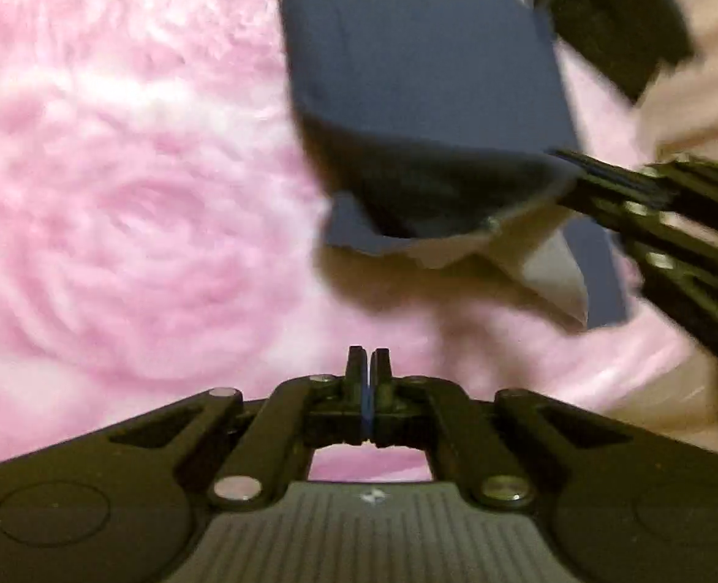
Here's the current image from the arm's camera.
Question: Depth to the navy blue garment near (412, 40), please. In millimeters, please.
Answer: 300

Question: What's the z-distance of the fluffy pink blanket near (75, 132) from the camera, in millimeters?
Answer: 155

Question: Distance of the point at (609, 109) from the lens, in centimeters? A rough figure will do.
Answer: 63

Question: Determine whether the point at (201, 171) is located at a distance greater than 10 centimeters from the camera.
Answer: yes

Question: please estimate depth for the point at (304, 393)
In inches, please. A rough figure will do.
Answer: 4

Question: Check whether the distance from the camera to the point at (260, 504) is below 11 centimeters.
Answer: yes

